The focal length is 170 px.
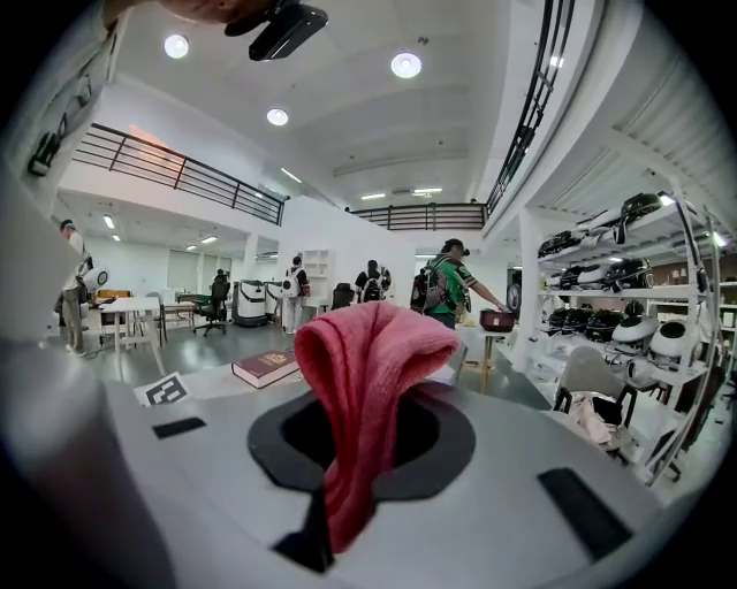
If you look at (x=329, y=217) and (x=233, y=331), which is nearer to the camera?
(x=233, y=331)

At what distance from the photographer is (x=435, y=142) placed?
4194 mm

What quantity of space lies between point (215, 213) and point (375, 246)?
3832 mm

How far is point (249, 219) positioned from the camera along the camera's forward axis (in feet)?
12.693

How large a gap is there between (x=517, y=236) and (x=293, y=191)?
688.6cm

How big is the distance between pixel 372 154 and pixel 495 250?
16.641 ft

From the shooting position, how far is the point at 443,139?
403.5cm

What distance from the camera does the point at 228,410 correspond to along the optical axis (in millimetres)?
324

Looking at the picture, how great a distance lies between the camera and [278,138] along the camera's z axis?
3887mm

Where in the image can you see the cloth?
(366, 397)

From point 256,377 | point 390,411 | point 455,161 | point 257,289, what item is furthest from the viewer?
point 455,161

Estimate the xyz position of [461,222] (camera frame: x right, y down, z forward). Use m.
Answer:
(2.718, -1.901, 4.510)

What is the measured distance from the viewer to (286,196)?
199.29 inches

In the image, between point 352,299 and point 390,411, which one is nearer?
point 390,411

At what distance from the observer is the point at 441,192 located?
19.422 ft

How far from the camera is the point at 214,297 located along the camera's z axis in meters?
2.717

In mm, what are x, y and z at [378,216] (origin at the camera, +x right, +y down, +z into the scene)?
(353, -2283, 5321)

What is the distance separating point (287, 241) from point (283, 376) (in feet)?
14.938
